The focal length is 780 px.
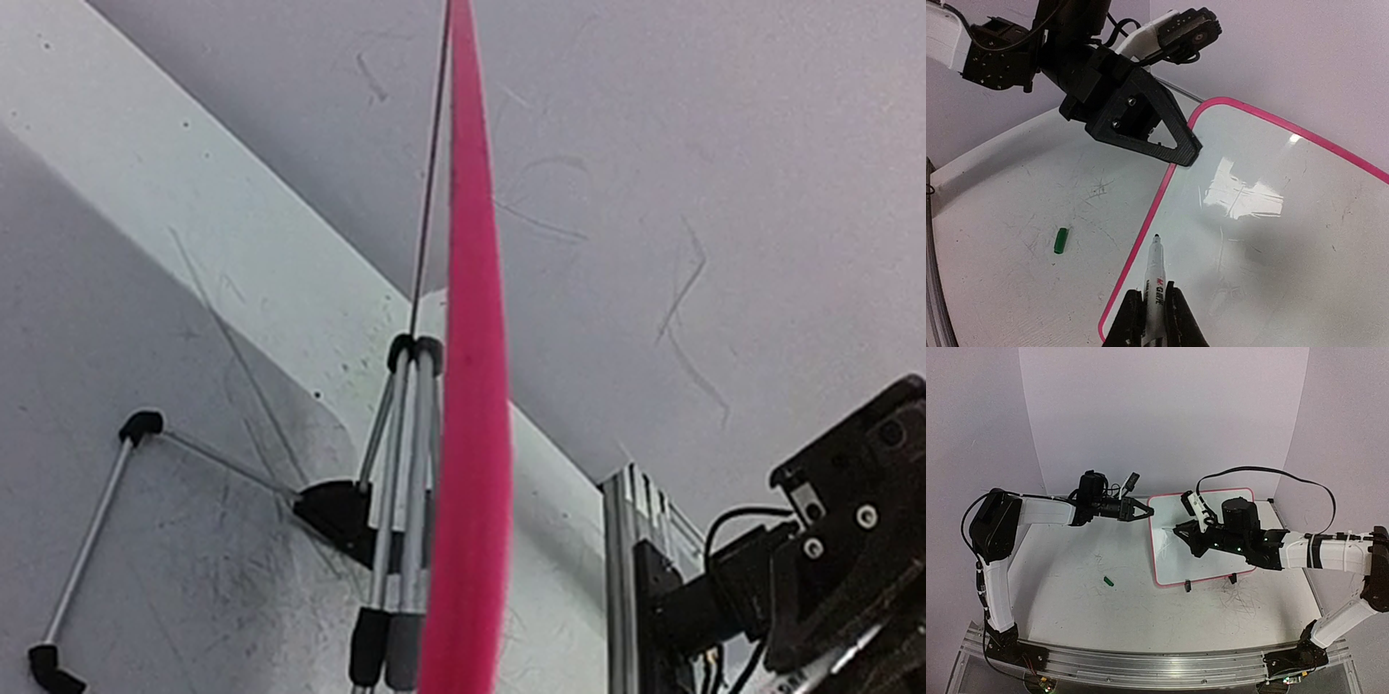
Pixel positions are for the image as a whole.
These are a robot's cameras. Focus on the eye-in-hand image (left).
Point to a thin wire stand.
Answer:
(385, 527)

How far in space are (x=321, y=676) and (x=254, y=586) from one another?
0.055 metres

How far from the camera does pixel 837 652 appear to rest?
17.3 cm

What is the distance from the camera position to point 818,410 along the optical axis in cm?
73.1

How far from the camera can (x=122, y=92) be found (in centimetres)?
53.5

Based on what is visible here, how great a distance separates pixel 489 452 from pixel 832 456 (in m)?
0.205

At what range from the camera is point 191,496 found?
35.9 cm

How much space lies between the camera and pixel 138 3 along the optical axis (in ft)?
2.021

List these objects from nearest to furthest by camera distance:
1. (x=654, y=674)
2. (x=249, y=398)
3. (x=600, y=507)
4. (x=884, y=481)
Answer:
(x=884, y=481), (x=249, y=398), (x=654, y=674), (x=600, y=507)

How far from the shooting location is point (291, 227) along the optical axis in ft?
1.988

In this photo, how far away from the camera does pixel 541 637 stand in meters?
0.522

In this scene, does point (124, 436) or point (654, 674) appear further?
point (654, 674)

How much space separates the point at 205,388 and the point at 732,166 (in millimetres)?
473

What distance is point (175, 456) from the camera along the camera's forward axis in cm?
36.6

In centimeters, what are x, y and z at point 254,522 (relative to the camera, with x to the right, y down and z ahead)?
(-10.5, 9.0, 38.2)

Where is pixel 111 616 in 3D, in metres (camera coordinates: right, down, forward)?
(-0.142, 0.111, 0.283)

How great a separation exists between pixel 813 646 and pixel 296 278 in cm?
46.4

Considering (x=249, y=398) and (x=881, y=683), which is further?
(x=249, y=398)
